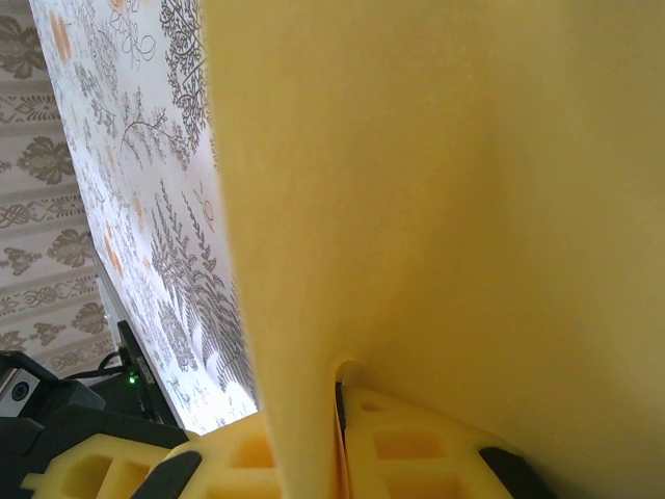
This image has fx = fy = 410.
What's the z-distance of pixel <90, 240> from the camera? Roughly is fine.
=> Approximately 0.64 m.
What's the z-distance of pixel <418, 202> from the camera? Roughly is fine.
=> Approximately 0.07 m.
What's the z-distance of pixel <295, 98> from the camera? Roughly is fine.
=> Approximately 0.08 m.
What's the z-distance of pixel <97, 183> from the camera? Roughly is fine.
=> Approximately 0.37 m.
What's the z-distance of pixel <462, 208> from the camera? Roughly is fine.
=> Approximately 0.06 m.
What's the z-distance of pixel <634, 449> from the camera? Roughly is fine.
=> Approximately 0.05 m.
